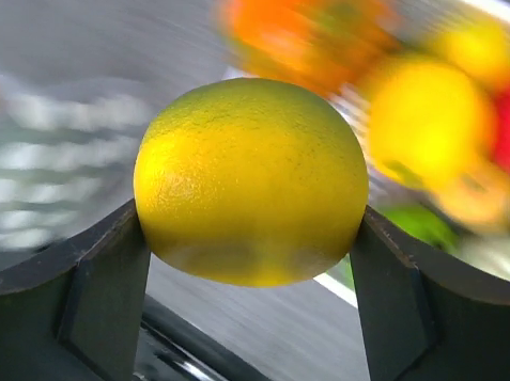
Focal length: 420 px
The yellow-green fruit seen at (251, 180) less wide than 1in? No.
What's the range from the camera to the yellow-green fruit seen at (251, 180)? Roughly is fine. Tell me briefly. In this image, the depth of the yellow-green fruit seen at (251, 180) is roughly 4in.
